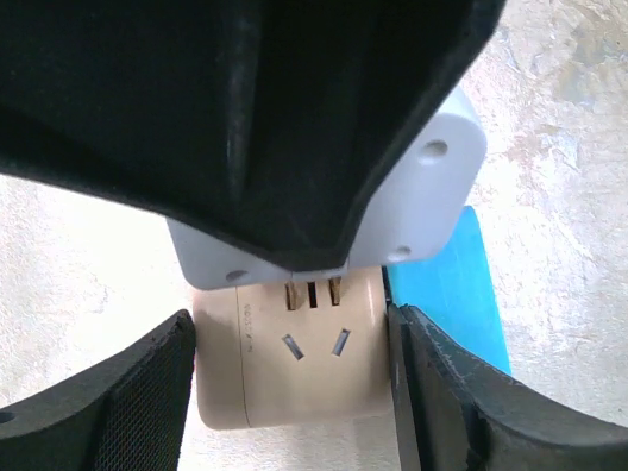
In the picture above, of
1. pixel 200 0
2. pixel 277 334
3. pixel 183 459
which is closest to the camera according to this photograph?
pixel 200 0

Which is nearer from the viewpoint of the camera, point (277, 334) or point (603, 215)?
point (277, 334)

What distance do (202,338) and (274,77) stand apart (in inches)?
4.07

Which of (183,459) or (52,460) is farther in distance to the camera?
(183,459)

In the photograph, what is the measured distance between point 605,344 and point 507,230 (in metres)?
0.057

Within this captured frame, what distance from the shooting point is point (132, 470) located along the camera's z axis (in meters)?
0.091

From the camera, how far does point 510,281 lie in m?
0.200

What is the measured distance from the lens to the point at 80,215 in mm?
221

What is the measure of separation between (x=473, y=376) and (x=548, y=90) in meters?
0.167

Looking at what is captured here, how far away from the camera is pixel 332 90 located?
0.215 feet

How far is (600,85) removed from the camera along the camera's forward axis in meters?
0.214

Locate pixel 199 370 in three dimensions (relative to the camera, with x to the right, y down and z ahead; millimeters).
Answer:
(-33, 39, 148)

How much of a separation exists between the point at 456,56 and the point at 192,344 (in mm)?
106

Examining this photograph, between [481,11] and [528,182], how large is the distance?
0.579 feet

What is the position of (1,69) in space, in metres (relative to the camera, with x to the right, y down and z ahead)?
(-0.034, -0.018, 0.056)

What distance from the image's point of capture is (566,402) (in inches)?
7.46

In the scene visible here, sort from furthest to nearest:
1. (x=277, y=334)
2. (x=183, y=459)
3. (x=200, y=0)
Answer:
1. (x=183, y=459)
2. (x=277, y=334)
3. (x=200, y=0)

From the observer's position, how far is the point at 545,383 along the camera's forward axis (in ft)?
0.628

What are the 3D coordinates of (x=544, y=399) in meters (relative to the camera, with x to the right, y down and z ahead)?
(0.038, 0.027, 0.083)

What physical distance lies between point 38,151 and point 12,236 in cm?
18.5

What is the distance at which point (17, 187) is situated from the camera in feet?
0.740

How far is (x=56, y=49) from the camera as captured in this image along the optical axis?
0.181 ft

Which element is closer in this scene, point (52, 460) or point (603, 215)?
point (52, 460)
